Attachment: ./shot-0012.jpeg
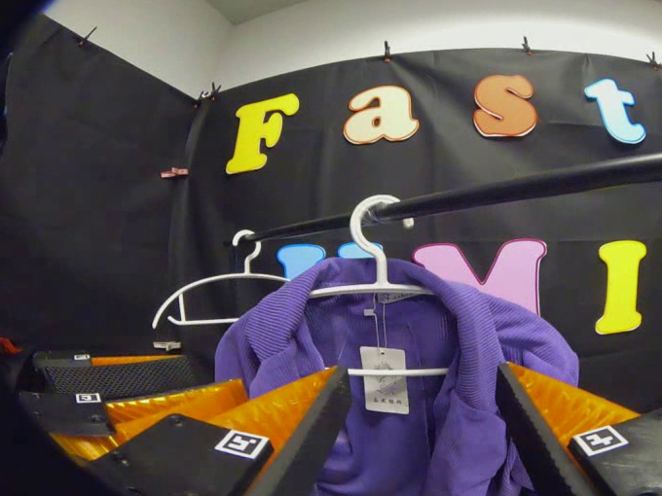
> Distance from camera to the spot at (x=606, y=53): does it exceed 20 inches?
Yes.
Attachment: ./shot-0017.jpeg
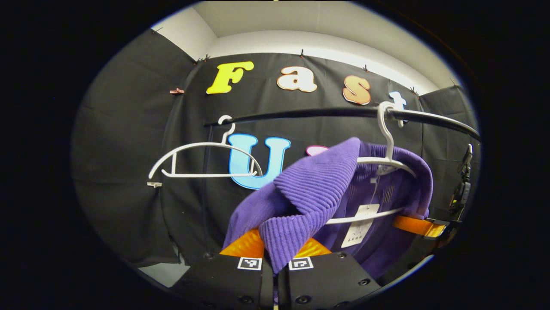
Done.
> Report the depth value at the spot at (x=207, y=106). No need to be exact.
29 inches.
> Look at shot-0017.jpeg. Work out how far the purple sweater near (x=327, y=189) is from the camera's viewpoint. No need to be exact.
4 inches.
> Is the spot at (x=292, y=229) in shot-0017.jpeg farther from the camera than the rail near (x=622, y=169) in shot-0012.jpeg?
No.
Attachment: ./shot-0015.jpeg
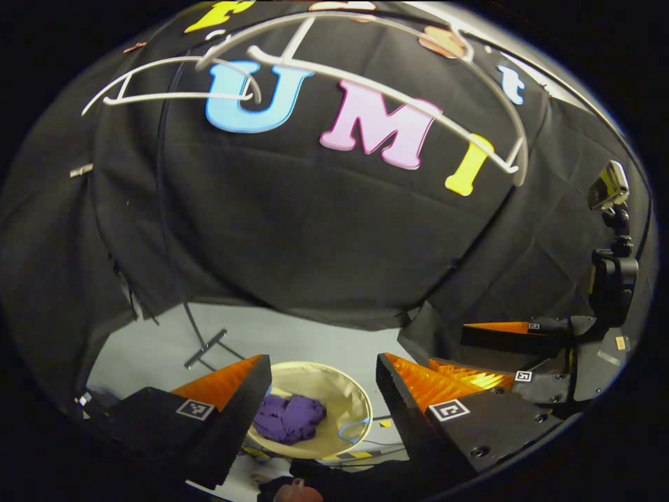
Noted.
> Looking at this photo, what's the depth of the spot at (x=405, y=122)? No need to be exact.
22 inches.
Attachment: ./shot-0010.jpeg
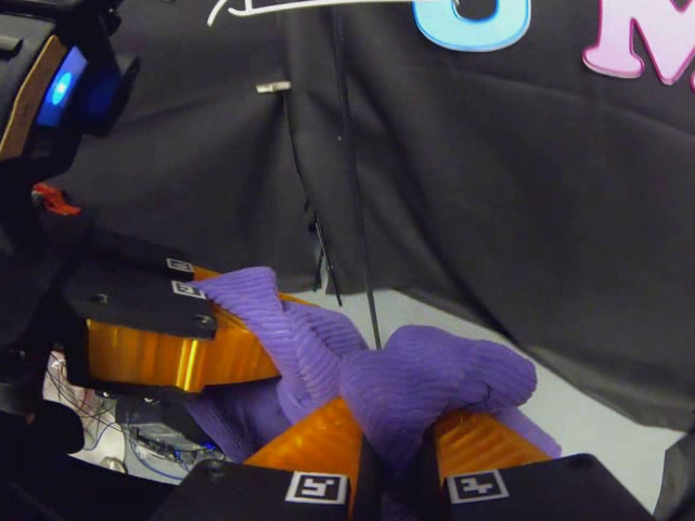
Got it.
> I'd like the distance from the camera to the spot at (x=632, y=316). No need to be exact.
22 inches.
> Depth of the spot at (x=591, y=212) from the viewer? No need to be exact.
21 inches.
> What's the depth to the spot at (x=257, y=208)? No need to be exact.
41 inches.
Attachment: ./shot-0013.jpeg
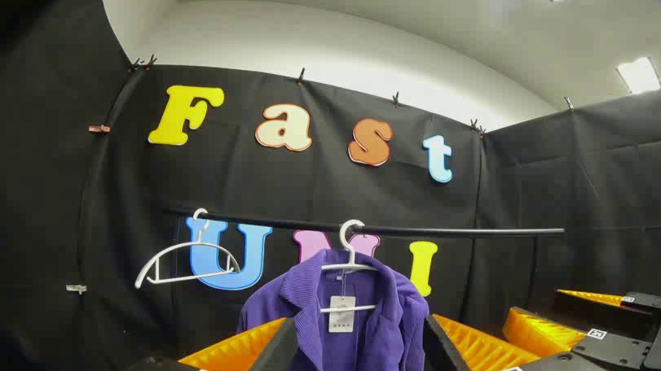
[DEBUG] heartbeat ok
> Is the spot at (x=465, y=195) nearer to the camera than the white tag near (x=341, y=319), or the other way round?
The white tag near (x=341, y=319).
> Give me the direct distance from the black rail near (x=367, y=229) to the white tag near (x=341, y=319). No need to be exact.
9 inches.
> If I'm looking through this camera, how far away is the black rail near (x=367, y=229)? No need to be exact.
18 inches.
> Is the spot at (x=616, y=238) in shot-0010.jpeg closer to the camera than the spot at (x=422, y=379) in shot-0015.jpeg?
No.
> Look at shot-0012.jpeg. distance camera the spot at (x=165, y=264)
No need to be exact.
40 inches.
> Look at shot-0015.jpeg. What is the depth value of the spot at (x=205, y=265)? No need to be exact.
34 inches.
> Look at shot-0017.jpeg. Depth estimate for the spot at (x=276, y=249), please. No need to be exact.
3 inches.
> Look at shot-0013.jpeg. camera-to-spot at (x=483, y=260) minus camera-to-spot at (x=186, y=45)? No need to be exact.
-11 inches.
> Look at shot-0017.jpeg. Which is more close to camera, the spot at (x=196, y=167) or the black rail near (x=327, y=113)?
The black rail near (x=327, y=113).
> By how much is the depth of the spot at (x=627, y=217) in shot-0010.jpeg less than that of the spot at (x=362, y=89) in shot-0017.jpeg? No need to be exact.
6 inches.
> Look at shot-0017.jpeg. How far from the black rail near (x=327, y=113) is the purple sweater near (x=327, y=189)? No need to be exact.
6 inches.
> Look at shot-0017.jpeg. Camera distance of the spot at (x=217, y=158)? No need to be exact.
29 inches.
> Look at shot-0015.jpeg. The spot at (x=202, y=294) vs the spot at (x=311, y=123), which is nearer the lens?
The spot at (x=311, y=123).
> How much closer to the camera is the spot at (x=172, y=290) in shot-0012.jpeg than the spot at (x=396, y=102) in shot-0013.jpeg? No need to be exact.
10 inches.
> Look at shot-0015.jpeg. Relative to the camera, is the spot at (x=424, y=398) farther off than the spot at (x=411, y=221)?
No.
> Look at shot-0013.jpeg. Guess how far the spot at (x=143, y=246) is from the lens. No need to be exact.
31 inches.
